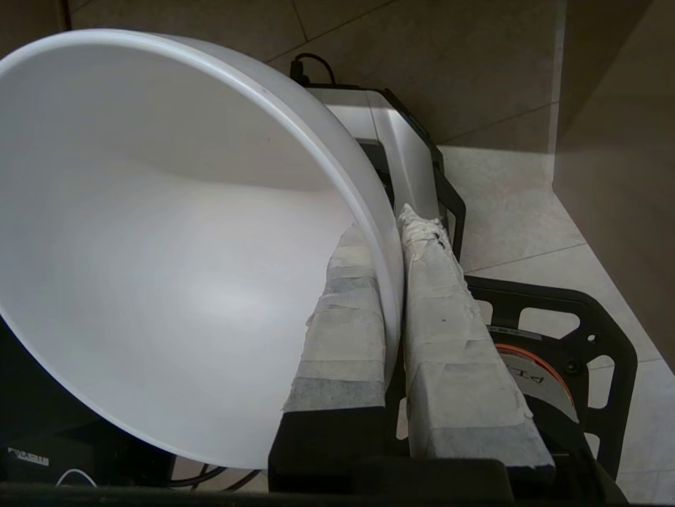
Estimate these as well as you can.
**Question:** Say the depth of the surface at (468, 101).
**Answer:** 99.1 cm.

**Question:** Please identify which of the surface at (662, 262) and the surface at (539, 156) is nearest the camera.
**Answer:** The surface at (662, 262).

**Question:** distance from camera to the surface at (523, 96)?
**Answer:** 95.3 cm.

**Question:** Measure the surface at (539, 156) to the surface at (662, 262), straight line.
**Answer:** 69.3 cm.

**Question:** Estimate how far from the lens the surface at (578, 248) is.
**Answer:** 101.5 cm.

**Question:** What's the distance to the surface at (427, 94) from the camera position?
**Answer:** 101.3 cm.

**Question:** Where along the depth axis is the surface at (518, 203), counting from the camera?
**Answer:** 102.8 cm.

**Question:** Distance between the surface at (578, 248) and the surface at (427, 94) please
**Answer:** 49.2 cm.

